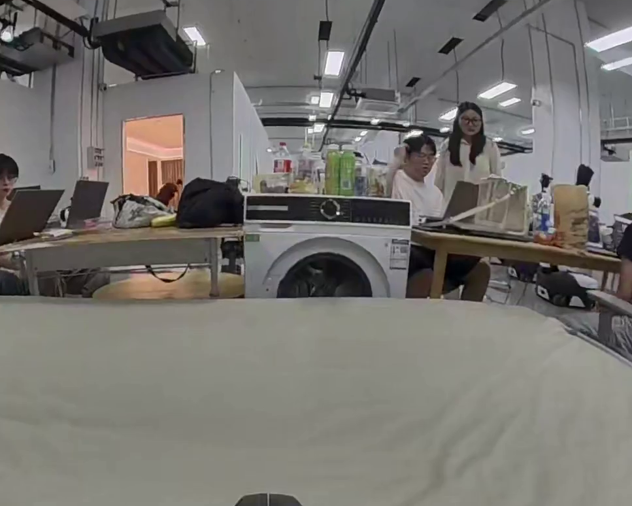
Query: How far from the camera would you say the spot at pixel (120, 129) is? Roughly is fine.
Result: ~5.7 metres
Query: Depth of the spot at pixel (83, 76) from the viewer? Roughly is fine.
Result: ~5.0 metres
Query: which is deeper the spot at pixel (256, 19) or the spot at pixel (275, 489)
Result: the spot at pixel (256, 19)
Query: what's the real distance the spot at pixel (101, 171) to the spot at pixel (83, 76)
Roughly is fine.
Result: ~1.7 metres
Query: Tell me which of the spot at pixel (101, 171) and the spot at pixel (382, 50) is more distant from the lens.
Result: the spot at pixel (382, 50)
